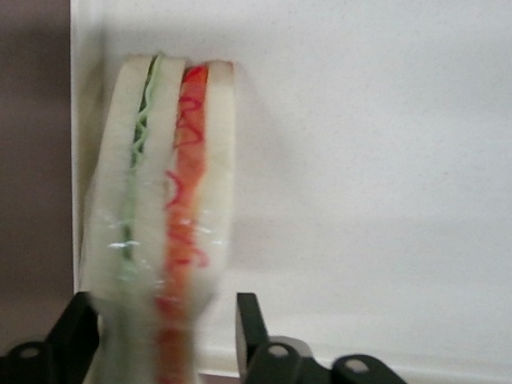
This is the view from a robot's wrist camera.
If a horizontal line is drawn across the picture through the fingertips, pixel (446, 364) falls below it.
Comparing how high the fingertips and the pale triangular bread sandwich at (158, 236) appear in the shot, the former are lower.
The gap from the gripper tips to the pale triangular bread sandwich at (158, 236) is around 1.7 in.
